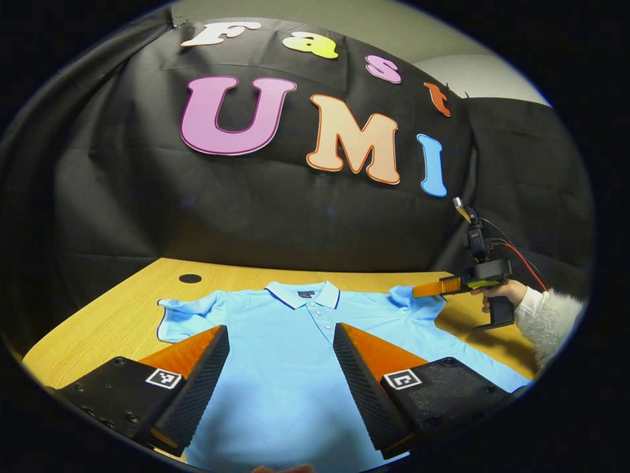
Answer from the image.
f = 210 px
Q: Assess if pixel 275,307 is at a larger distance from the camera than pixel 137,255. Return a boolean.
A: False
Q: what depth is pixel 368,295 at
(Unit: inches) Answer in a sentence.
A: From the lens, pixel 368,295 is about 17.9 inches away.
Q: So how far away from us is pixel 319,205 in this picture? (Unit: inches) Answer in a sentence.
A: From the lens, pixel 319,205 is about 23.0 inches away.
Q: What's the 3D distance pixel 419,237 to pixel 150,177? (Unit: inches) Answer in a sentence.
A: A straight line from pixel 419,237 to pixel 150,177 would be 34.8 inches long.
